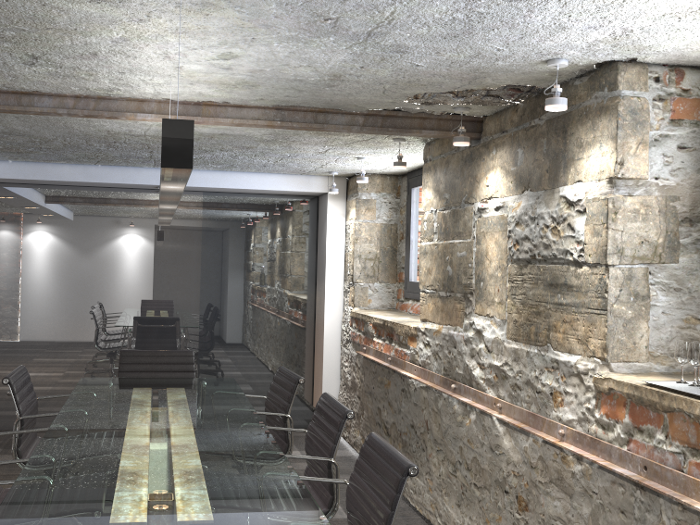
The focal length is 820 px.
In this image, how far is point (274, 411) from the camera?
14.5 ft

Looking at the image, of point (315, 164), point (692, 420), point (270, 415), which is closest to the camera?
point (692, 420)

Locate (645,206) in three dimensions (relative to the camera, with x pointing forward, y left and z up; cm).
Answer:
(290, -102, 20)

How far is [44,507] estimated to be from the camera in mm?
2281

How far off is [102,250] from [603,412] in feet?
16.0

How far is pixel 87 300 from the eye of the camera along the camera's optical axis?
6692 mm

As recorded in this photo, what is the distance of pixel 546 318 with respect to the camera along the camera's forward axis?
3302 millimetres

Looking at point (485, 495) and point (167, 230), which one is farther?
point (167, 230)

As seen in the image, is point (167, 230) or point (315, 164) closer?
point (315, 164)

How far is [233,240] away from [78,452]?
4.09m

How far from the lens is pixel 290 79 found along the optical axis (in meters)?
3.24

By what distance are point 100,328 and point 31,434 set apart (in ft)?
8.44

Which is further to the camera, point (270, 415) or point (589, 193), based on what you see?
point (270, 415)

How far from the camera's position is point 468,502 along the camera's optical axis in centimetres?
402

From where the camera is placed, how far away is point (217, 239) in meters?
6.91

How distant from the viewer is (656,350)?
294 cm

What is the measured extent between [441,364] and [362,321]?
1674 millimetres

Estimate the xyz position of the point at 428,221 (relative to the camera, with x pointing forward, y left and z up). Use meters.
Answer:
(4.75, -0.45, 0.23)

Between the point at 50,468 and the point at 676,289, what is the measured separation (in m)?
2.25

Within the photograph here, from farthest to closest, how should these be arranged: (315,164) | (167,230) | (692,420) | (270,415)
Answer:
(167,230) → (315,164) → (270,415) → (692,420)

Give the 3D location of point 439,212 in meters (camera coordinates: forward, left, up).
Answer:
(4.57, -0.49, 0.28)

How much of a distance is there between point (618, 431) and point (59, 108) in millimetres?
2631

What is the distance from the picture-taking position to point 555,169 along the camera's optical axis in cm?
327
